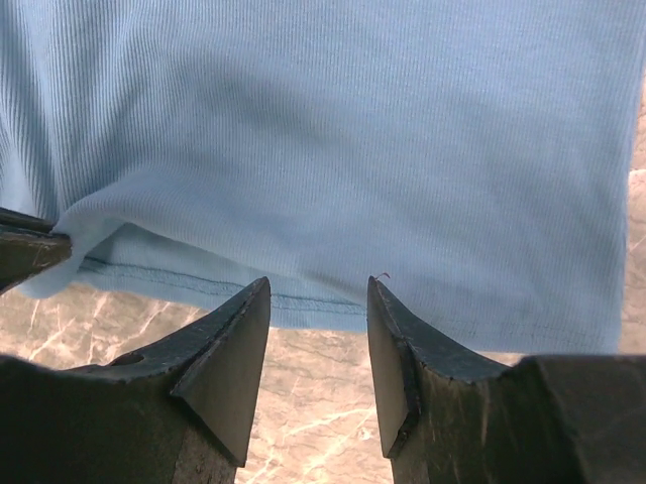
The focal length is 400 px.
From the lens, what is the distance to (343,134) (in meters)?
0.182

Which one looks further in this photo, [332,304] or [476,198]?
[332,304]

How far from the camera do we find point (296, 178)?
0.627ft

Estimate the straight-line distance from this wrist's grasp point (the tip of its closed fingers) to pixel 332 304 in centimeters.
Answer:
5.9

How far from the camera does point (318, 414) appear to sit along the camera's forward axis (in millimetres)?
226

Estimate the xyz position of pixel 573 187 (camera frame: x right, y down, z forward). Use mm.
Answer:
(106, -23, 172)

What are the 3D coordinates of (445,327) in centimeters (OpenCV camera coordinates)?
(5.7, 4.4, 19.9)

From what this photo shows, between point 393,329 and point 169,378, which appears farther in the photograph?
point 393,329

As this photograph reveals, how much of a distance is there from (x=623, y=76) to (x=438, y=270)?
0.109 m

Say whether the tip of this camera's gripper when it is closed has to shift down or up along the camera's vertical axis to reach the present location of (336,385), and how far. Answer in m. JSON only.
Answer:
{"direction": "down", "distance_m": 0.062}

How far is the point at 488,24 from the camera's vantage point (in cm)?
16.1

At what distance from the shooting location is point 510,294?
0.189 m

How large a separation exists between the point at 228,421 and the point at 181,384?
0.033 m

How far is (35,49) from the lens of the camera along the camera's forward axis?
196 millimetres

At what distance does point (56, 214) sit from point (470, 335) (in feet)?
0.714

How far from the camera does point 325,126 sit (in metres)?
0.182

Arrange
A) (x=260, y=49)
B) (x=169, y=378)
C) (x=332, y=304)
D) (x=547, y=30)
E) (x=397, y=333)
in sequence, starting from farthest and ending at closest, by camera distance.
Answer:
1. (x=332, y=304)
2. (x=260, y=49)
3. (x=547, y=30)
4. (x=397, y=333)
5. (x=169, y=378)

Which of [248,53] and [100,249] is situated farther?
[100,249]

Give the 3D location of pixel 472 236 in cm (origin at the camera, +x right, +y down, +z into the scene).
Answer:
(6.6, -0.2, 18.5)

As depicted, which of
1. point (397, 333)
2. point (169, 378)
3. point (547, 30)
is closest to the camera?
point (169, 378)

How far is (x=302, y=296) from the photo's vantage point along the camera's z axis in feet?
0.681

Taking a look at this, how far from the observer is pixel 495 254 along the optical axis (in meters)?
0.185

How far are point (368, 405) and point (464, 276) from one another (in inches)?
3.56

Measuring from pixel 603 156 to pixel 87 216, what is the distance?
22.8 centimetres

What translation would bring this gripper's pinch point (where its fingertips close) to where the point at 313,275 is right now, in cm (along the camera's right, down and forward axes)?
(-0.3, -0.1, 4.5)

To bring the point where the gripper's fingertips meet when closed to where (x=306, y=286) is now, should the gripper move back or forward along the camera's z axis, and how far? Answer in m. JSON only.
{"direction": "forward", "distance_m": 0.056}

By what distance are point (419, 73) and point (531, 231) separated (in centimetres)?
8.7
